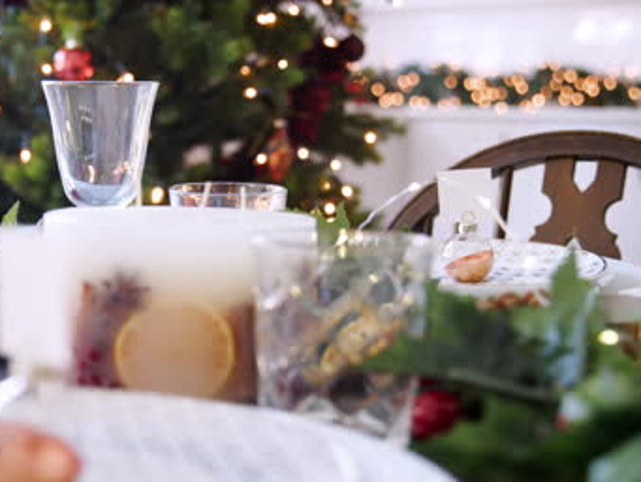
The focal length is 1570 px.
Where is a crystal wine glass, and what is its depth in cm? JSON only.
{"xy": [100, 138], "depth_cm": 115.8}
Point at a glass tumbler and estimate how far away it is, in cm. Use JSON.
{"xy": [339, 324], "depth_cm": 80.3}
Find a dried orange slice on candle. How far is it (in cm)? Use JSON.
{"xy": [175, 351], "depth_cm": 83.9}
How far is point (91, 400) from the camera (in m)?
0.728
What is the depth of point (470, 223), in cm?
127.9
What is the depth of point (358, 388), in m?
0.800
